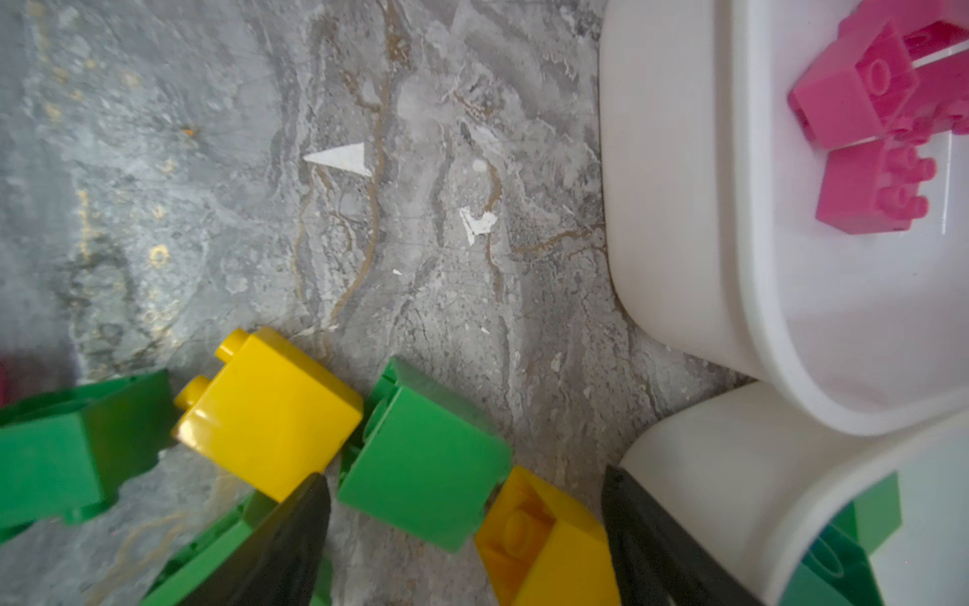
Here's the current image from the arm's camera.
Estimate the straight-line distance from the gripper tips to the white plastic tub @ (836, 314). [mm]
Answer:
203
Work out how far left or right the yellow cube @ (270, 419) is from the claw. [mm]
Answer:
left 52
what's the side-to-side gap from the fingers to the pink cube @ (849, 95)
[mm]
Answer:
right 160
fingertips to the pink cube @ (849, 95), forward component along the tool axis only in mm?
Answer:
94
Ignoring left-right and up-down, how far ahead of the fingers along the gripper's pointing direction is the yellow cube @ (270, 419) in mm?
Answer:
9
